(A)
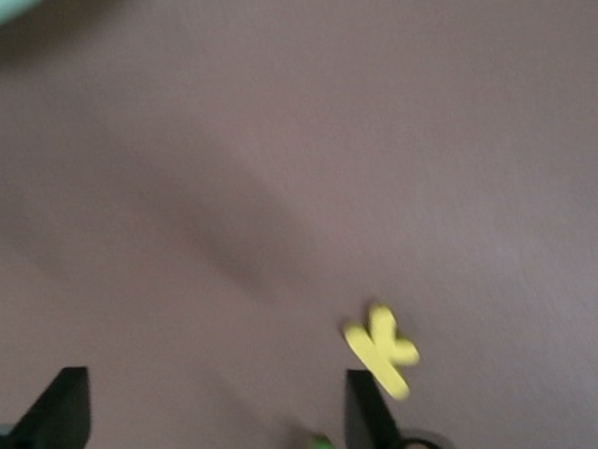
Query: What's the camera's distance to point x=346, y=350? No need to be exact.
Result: 9 inches.
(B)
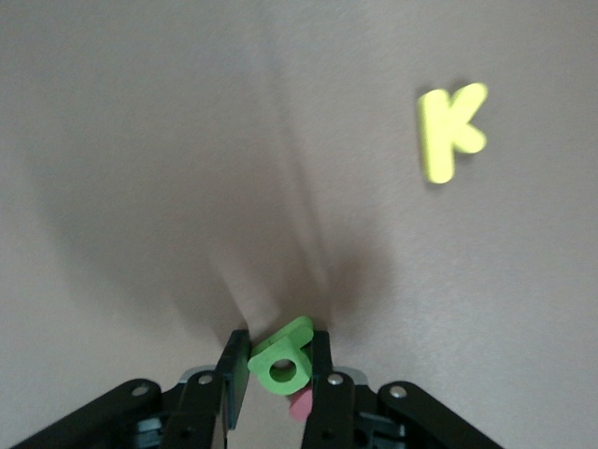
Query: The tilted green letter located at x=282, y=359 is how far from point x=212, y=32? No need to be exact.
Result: 5 inches.
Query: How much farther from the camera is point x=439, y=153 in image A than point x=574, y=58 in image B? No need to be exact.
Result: 3 inches.
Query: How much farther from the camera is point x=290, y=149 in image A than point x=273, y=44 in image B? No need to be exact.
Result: 3 inches.
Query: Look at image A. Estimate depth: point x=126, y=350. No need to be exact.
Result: 9 inches.
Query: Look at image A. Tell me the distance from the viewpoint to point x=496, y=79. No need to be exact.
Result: 8 inches.
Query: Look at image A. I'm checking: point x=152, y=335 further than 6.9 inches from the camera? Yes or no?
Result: Yes.
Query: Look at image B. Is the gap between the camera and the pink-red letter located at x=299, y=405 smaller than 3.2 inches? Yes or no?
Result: No.
